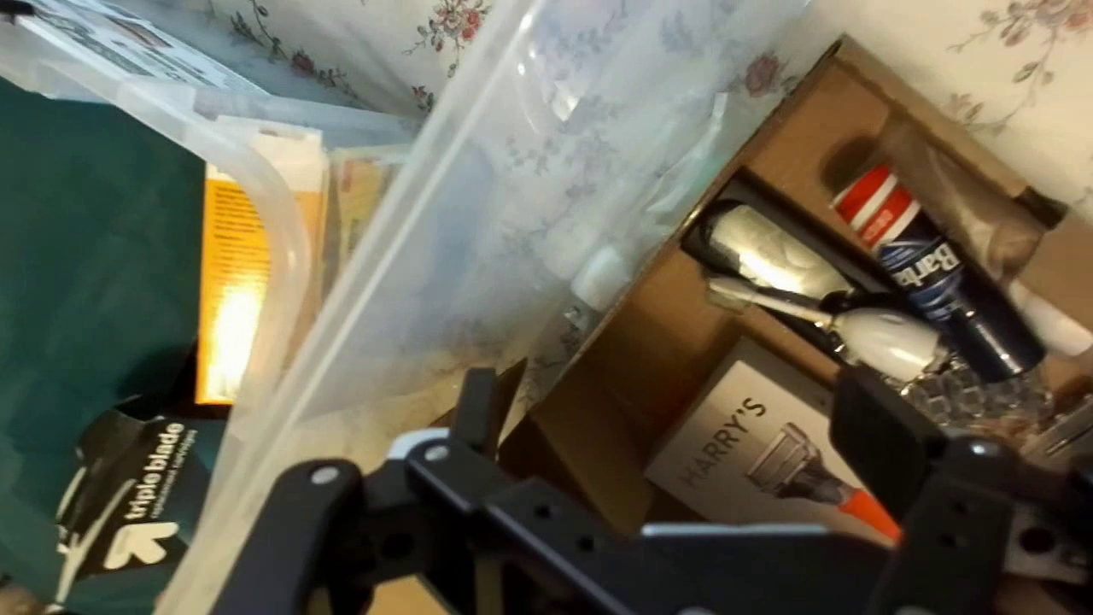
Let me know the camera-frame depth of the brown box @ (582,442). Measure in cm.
39.0 centimeters
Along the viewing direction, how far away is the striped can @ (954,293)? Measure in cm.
31.3 centimeters
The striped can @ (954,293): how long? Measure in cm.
12.5 centimeters
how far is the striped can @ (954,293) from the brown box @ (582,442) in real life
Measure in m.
0.217 meters
